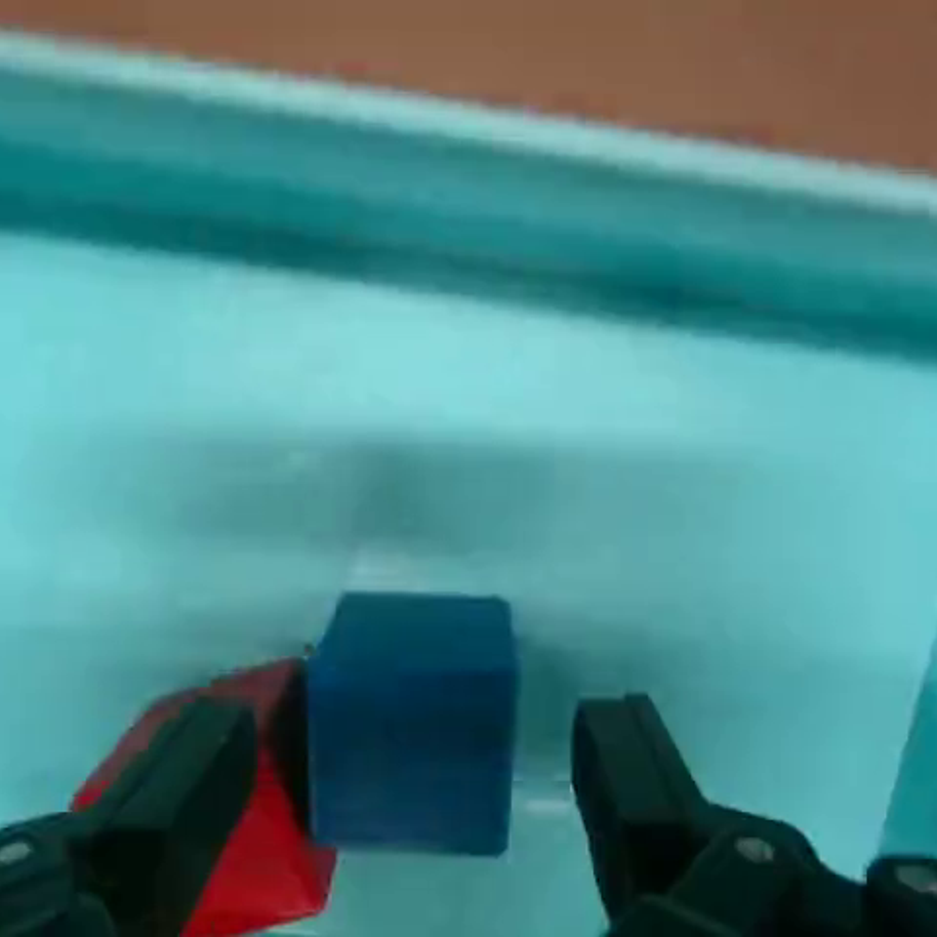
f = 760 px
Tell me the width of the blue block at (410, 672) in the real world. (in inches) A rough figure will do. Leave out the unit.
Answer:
2
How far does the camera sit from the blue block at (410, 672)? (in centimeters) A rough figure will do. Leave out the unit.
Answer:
17
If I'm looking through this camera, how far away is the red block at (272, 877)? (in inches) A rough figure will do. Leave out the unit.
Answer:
7
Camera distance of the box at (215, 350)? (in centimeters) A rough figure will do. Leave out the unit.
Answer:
21
